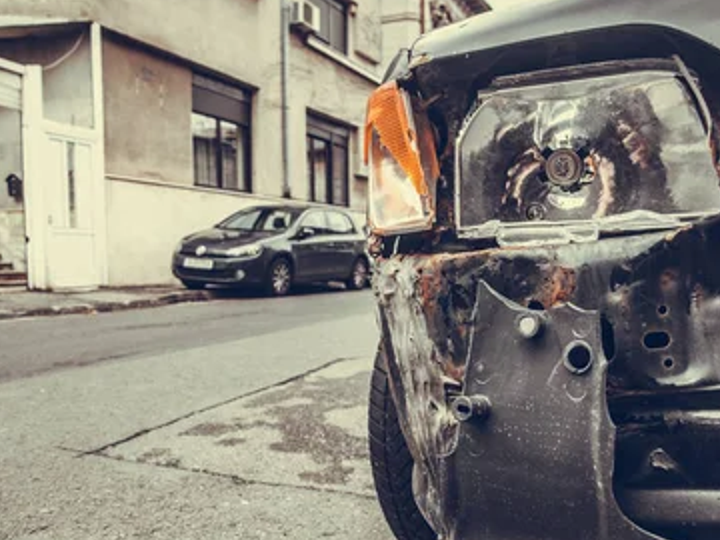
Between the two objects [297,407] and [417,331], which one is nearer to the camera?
[417,331]

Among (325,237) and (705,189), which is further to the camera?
(325,237)

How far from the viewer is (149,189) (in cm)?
1173

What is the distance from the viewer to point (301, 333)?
19.9ft

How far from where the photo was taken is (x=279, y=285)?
10527mm

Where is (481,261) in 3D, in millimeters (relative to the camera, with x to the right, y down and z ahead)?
(203, -14, 1139)

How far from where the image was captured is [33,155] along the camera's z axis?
9966 mm

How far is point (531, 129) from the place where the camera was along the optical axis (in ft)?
4.07

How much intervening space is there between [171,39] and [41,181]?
378cm

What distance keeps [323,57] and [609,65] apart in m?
16.4

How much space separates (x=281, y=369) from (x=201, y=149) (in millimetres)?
9934

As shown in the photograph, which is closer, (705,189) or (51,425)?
(705,189)

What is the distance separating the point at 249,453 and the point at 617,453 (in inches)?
71.0

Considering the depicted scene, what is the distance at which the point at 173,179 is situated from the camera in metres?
12.4

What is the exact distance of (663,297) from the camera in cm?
105

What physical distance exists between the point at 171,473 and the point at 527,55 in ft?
6.07

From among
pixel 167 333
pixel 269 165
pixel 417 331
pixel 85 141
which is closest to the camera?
pixel 417 331

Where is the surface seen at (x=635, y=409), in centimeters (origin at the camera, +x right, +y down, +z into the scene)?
(43, 22, 105)

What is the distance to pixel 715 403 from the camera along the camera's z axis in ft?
3.37

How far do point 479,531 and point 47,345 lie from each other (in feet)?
16.9

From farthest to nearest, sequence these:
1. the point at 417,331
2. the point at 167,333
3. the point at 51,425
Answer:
the point at 167,333 → the point at 51,425 → the point at 417,331

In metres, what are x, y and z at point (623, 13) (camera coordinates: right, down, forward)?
(0.44, -0.43, 1.17)

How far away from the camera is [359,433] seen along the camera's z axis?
286 cm
